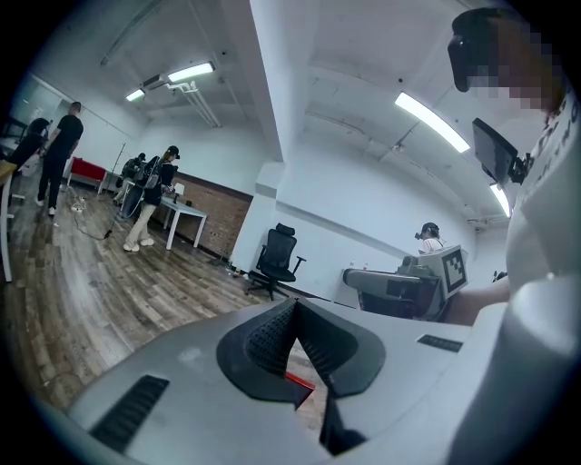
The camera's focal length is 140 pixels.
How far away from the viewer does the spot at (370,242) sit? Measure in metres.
Around 2.41 m.
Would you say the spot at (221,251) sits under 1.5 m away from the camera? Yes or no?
No.
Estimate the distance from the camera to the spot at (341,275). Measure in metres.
Around 2.41 m.
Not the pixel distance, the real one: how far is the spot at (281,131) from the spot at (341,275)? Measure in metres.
Around 2.55 m.
